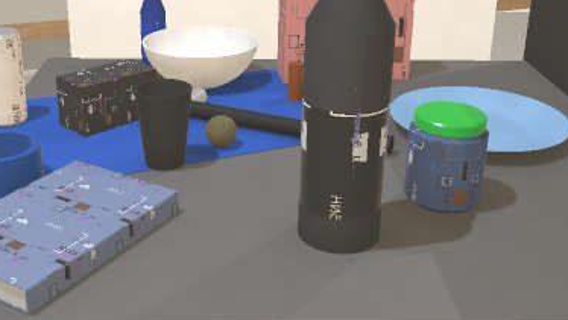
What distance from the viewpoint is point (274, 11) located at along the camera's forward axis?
1603mm

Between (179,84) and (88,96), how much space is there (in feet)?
0.481

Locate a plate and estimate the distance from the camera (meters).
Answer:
(503, 111), 1.159 meters

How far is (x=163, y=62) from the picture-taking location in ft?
3.859

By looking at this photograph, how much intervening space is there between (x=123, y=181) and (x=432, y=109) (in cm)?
36.2

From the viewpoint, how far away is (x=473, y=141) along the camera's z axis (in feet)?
2.761

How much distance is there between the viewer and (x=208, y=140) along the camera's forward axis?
1012 mm

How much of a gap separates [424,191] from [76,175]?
399mm

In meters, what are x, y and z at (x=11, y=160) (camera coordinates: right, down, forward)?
(-0.310, 0.000, 0.858)

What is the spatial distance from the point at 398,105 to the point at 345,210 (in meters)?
0.400

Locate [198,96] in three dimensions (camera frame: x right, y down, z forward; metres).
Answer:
(-0.130, -0.096, 1.138)

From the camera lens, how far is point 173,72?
3.872ft

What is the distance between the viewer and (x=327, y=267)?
77.0 centimetres

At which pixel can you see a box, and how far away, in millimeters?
(100,96), 1036 millimeters

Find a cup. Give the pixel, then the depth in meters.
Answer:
(163, 122), 0.917 meters

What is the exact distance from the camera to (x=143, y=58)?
1336 mm

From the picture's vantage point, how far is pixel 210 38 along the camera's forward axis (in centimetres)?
132.6
